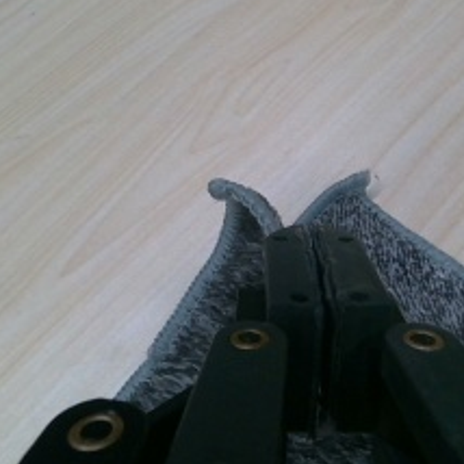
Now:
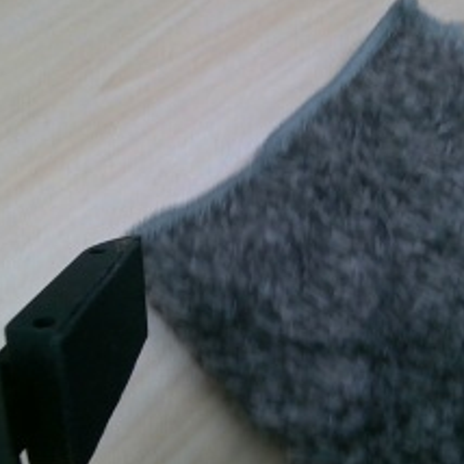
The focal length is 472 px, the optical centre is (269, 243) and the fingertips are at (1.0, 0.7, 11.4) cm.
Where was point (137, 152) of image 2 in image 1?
[95, 332]
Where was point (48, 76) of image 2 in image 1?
[17, 268]
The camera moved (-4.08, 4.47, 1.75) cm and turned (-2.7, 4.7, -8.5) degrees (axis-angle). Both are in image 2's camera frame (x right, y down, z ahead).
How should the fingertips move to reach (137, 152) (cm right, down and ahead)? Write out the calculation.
In image 1: (95, 332)
Lens distortion: small
With the camera's turn undone = (95, 332) rotated by (2.7, -4.7, 8.5) degrees = (41, 282)
Parallax in y = 282 - 152 = 130 px
Pixels from centre = 282 - 243 = 39 px
Depth = (focal length * move down - pixels from centre * move ahead) / parallax = (472 * 4.47 - 39 * 1.75) / 130 = (2109.84 - 68.25) / 130 = 2041.59 / 130 = 15.7 cm
Right of the camera = (x - centre x) * depth / focal length = (137 - 269) * 15.7 / 472 = -4.4 cm
Down from the camera = (y - centre y) * depth / focal length = (152 - 243) * 15.7 / 472 = -3.0 cm
Offset = (right, down, depth) - fingertips = (-4.4, -3.0, 15.7) - (1.0, 0.7, 11.4) = (-5.4, -3.7, 4.3) cm
Would the fingertips close on that exact spot? no
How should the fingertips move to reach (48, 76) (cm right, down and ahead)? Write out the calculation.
In image 1: (17, 268)
Lens distortion: small
With the camera's turn undone = (17, 268) rotated by (2.7, -4.7, 8.5) degrees = (-34, 204)
Parallax in y = 204 - 76 = 128 px
Pixels from centre = 204 - 243 = -39 px
Depth = (focal length * move down - pixels from centre * move ahead) / parallax = (472 * 4.47 - (-39) * 1.75) / 128 = (2109.84 - (-68.25)) / 128 = 2178.09 / 128 = 17.0 cm
Right of the camera = (x - centre x) * depth / focal length = (48 - 269) * 17.0 / 472 = -8.0 cm
Down from the camera = (y - centre y) * depth / focal length = (76 - 243) * 17.0 / 472 = -6.0 cm
Offset = (right, down, depth) - fingertips = (-8.0, -6.0, 17.0) - (1.0, 0.7, 11.4) = (-9.0, -6.7, 5.6) cm
Would the fingertips close on that exact spot? no
